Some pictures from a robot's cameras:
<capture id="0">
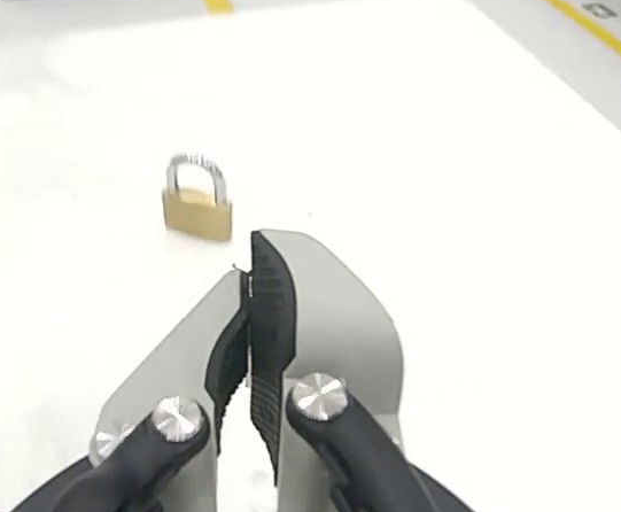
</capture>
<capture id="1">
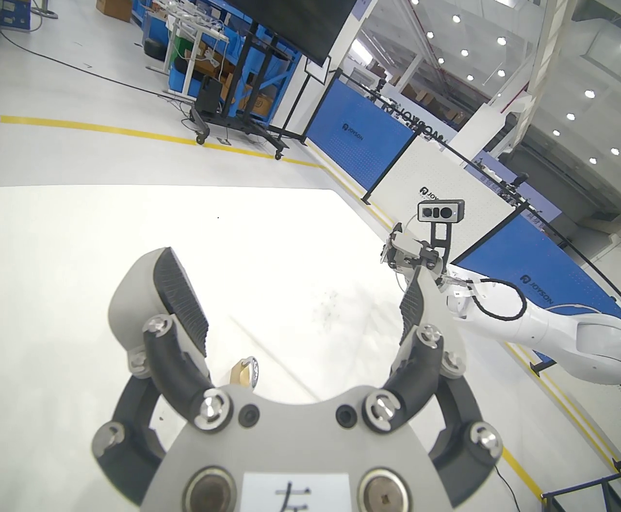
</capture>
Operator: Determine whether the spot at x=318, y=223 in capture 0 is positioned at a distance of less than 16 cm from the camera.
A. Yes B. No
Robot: B
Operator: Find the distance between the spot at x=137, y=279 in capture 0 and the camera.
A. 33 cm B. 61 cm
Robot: A
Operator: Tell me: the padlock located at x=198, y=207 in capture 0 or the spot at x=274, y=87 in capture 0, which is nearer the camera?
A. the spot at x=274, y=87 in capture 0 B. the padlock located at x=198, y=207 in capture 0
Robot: B
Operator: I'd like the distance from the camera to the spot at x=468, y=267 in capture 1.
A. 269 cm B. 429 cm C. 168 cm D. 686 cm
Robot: A
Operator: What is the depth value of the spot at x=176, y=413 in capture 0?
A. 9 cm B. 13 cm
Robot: A
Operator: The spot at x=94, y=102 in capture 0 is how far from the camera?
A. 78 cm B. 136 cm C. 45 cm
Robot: C
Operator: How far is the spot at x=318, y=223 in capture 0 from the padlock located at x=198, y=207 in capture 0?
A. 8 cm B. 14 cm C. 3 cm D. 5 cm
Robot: A
